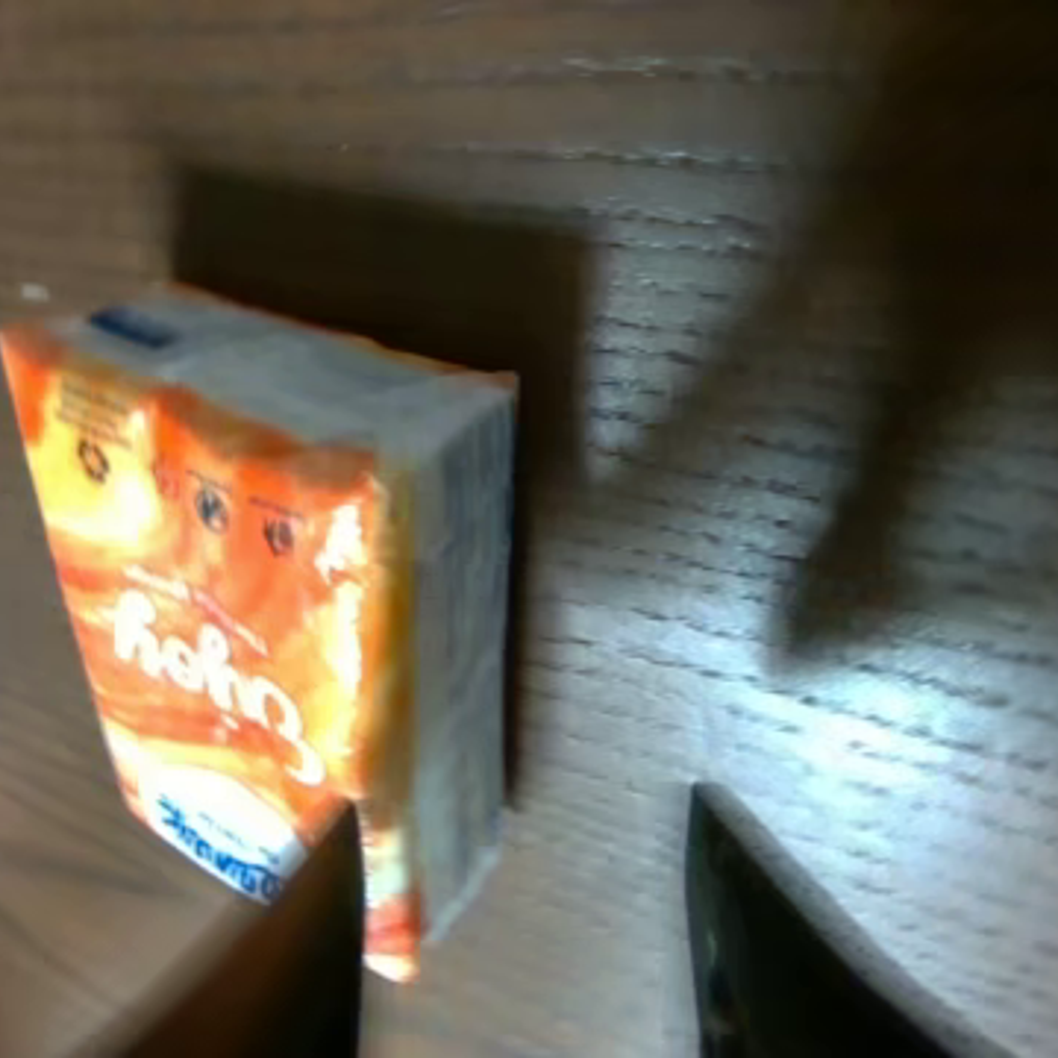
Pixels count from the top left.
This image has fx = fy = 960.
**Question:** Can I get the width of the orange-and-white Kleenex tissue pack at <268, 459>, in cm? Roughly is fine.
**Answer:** Probably around 5 centimeters.

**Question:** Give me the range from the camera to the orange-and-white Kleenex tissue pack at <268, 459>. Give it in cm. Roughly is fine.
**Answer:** I'd say 8 centimeters.

